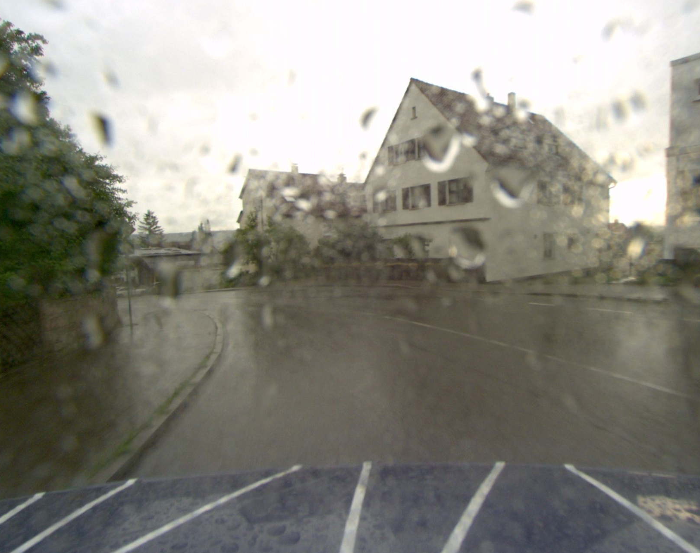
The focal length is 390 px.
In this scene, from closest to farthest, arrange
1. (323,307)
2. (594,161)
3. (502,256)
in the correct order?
1. (323,307)
2. (502,256)
3. (594,161)

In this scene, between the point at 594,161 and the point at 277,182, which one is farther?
the point at 277,182

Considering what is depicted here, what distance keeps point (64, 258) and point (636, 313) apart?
12.6 m

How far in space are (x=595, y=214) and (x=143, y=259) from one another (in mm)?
58794

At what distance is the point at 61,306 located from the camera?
7.75 metres

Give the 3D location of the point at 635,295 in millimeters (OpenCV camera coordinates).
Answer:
(7702, 494, 10193)

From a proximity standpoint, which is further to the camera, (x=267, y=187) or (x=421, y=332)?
(x=267, y=187)

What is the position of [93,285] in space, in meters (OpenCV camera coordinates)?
(-5.64, 0.19, 9.01)

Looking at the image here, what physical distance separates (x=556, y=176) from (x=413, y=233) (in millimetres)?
8888

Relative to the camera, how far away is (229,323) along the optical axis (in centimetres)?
1211

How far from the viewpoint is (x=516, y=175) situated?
20.1 meters

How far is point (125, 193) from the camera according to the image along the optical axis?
34.6 feet

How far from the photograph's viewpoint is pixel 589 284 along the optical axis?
40.9 ft

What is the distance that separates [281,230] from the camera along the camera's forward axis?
31534 millimetres

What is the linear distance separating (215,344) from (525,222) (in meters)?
18.1

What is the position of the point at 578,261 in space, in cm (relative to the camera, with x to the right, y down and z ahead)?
(1461, -99, 2421)

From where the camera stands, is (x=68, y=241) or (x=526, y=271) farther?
(x=526, y=271)

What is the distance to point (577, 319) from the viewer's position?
8465 millimetres

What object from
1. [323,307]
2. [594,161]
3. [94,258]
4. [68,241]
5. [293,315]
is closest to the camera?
[68,241]

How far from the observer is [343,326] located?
9749 millimetres

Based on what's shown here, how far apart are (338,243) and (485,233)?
9.25 meters

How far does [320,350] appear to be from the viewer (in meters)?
7.58

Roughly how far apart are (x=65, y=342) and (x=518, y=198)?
19.9m
